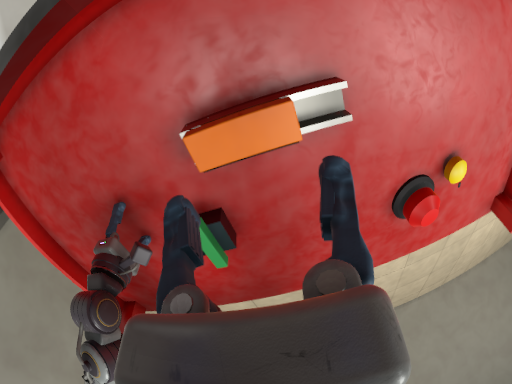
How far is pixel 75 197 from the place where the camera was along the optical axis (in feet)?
1.13

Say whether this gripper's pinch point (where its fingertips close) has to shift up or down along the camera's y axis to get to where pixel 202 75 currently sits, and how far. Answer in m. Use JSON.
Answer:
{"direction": "up", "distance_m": 0.144}

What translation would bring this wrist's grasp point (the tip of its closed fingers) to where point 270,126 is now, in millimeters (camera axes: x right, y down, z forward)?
(16, -71, 116)

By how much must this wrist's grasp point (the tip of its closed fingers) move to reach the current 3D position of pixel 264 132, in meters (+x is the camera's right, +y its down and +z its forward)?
(0.010, -0.065, 0.119)

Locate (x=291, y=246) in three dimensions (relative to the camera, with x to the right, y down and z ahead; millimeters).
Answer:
(72, 111, 445)

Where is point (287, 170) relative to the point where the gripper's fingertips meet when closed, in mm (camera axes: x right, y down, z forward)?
(48, -32, 215)

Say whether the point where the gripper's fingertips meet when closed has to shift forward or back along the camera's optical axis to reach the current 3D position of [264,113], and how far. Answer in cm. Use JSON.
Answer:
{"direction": "forward", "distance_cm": 10.6}

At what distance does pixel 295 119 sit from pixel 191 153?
12.4cm

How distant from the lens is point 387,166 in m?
0.34

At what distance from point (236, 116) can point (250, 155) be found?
49 mm

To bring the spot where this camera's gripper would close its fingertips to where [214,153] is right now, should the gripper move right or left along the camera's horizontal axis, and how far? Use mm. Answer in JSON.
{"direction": "left", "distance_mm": 47}

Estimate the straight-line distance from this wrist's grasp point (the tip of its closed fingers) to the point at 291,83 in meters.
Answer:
0.20

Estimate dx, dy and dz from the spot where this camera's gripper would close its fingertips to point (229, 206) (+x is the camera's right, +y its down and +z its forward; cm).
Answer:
(-4.4, 2.5, 25.1)

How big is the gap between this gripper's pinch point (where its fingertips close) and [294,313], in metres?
0.09

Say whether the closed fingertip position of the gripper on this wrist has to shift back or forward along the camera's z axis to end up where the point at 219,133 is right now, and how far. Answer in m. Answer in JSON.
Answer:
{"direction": "forward", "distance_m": 0.117}

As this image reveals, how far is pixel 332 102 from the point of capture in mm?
265

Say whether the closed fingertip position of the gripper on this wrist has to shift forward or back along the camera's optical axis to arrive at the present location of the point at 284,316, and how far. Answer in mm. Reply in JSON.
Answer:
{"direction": "back", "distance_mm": 80}

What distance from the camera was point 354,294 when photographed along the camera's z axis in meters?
0.04

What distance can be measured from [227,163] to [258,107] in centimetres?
7.6

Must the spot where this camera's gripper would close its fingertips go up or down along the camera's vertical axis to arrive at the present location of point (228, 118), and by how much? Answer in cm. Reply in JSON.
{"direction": "up", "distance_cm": 8.1}
